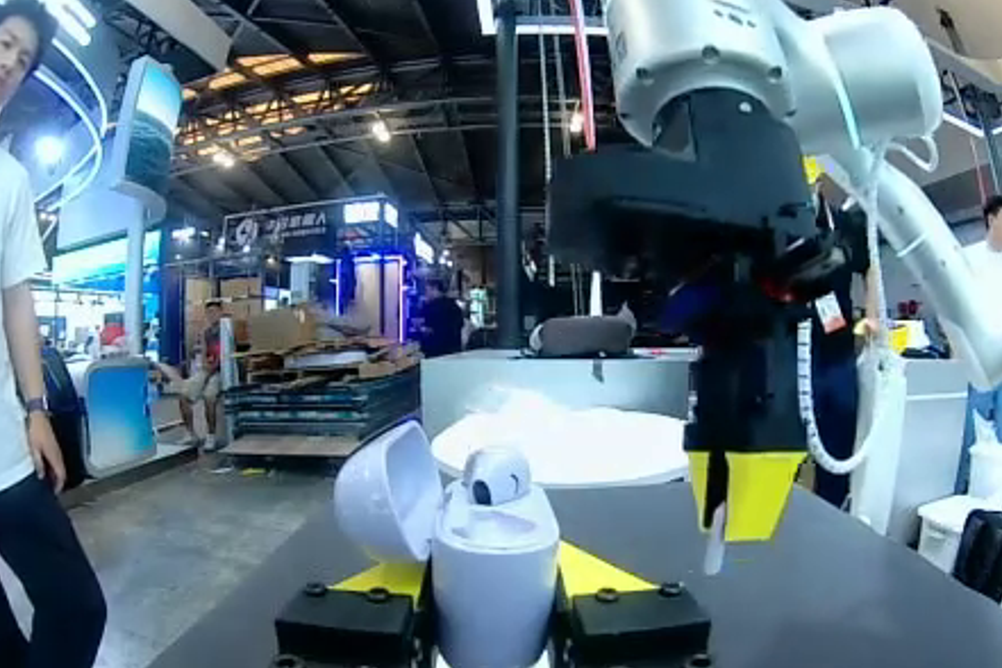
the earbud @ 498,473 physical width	1.4 centimeters
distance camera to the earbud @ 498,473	9.8 centimeters
